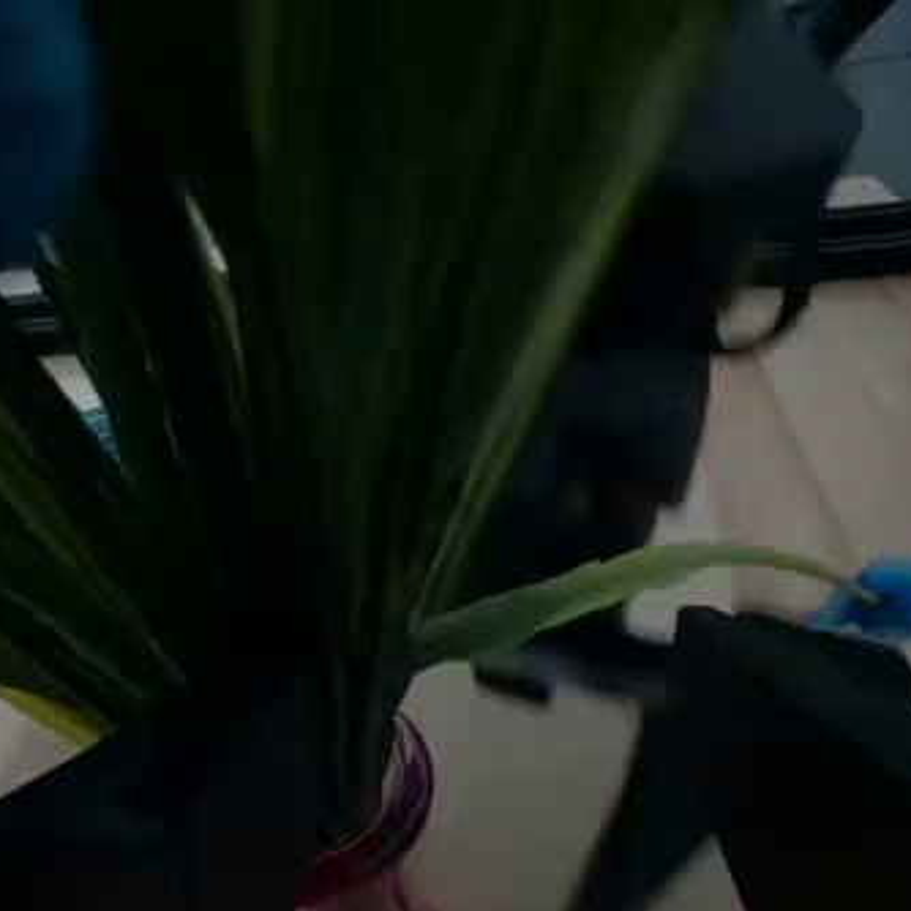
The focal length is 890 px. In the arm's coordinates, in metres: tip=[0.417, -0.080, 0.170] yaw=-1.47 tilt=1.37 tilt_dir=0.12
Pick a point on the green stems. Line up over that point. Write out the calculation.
Green stems: pixel (290, 467)
Spot straight below the gripper: (512, 652)
Gap right in the image ≈ -0.022 m
Gap up in the image ≈ -0.005 m (measured in the arm's xy plane; from this camera angle, the point appears above the landing spot)
Image right, in the arm's axes = (cos(yaw), sin(yaw)) = (cos(-1.47), sin(-1.47)) = (0.101, -0.995)
Image up, in the arm's axes = (-sin(yaw), cos(yaw)) = (0.995, 0.101)
Move = gap right · image right + gap up · image up = -0.022 · (0.101, -0.995) + (-0.005) · (0.995, 0.101) = (-0.007, 0.021) m
Target = tip + move = (0.417, -0.080) + (-0.007, 0.021) = (0.410, -0.059) m
Length of the move = √((-0.007)² + 0.021²) = 0.022 m
Lined up already (within 0.02 m)? 0.022 ≥ 0.02, so no
